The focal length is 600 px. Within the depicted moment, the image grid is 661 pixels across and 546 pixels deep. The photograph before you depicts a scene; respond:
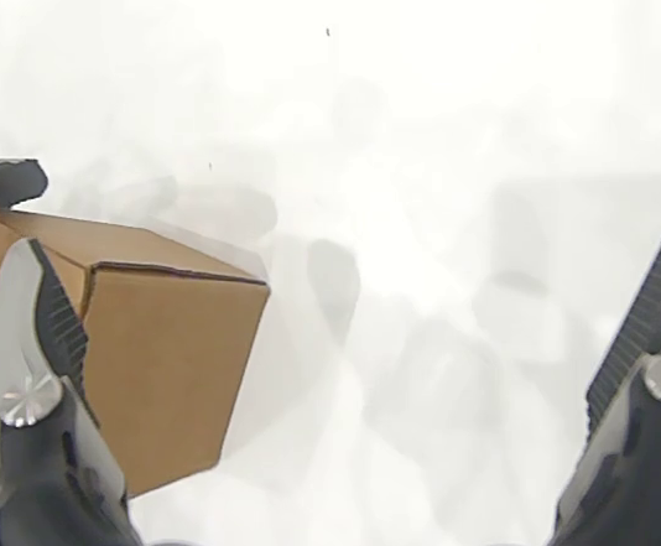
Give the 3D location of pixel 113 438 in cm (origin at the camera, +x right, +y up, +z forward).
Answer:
(-6.6, -5.1, 19.0)

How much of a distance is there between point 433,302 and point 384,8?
4.42 inches

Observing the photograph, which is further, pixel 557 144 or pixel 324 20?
pixel 324 20

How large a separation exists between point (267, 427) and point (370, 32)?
156mm

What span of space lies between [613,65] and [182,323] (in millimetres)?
157

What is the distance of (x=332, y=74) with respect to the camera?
0.751 feet

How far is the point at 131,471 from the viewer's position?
20.0cm

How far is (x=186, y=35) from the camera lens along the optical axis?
0.896 feet

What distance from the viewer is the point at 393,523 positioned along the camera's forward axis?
0.680 ft

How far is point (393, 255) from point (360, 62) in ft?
0.249

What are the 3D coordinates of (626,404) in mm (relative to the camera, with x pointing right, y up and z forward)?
(38, -17, 78)

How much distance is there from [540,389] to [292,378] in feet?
0.294

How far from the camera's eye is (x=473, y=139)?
0.198m

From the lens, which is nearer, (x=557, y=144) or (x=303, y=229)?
(x=557, y=144)

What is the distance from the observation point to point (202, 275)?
199mm

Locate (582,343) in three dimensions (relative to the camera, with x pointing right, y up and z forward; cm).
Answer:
(7.6, -2.1, 17.9)

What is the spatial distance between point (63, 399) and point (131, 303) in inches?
3.70

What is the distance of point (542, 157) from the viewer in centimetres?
18.6

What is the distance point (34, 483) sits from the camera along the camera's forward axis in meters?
0.075

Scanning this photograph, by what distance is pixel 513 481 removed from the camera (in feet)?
0.615

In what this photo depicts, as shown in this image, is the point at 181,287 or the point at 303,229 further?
the point at 303,229
